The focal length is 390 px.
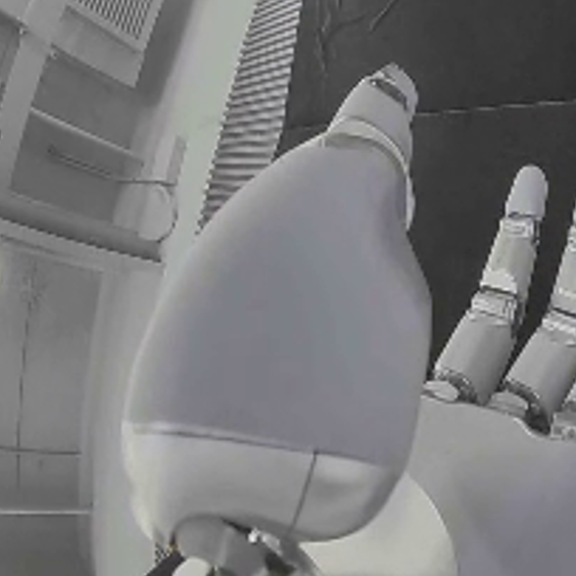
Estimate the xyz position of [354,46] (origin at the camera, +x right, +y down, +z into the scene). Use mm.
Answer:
(175, -568, 1017)

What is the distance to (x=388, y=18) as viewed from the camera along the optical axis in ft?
2.98

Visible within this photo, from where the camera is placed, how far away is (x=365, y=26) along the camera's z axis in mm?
983

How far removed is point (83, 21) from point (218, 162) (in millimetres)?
1130

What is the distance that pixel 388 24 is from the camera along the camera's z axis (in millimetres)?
906

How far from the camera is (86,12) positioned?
1.83 meters

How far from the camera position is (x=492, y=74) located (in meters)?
0.65

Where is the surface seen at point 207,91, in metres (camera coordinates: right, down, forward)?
(-0.456, -0.795, 1.918)

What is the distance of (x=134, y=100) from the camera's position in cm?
231.5

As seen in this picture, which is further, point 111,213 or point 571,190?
point 111,213

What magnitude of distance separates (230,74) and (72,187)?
120.2cm

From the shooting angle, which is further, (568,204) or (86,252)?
(86,252)

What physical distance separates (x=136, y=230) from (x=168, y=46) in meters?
0.96

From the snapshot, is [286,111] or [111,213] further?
[111,213]

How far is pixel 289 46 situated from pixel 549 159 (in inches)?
43.11

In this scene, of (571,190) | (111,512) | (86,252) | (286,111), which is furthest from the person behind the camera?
(111,512)

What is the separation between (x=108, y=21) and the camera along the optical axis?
1943mm

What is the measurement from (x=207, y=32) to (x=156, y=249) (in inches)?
40.71

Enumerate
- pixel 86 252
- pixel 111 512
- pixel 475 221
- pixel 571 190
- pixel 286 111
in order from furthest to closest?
pixel 111 512 → pixel 86 252 → pixel 286 111 → pixel 475 221 → pixel 571 190

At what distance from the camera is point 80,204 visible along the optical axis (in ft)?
7.41

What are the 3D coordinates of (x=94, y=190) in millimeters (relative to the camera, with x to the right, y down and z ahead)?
(-1245, -426, 2326)

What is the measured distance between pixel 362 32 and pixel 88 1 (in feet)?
5.63

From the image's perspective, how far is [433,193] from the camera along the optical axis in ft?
2.50
